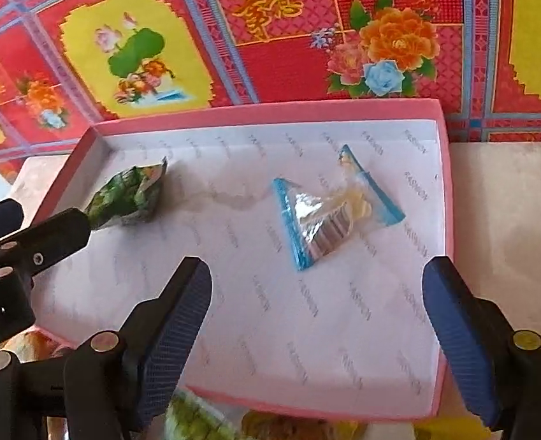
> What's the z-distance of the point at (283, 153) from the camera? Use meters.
0.257 m
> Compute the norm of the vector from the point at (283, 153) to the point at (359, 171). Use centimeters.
6.7 cm
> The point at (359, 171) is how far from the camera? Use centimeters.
20.6 cm
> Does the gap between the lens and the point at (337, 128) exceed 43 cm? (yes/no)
No
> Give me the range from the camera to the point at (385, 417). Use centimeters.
13.0 cm
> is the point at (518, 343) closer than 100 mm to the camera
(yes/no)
Yes
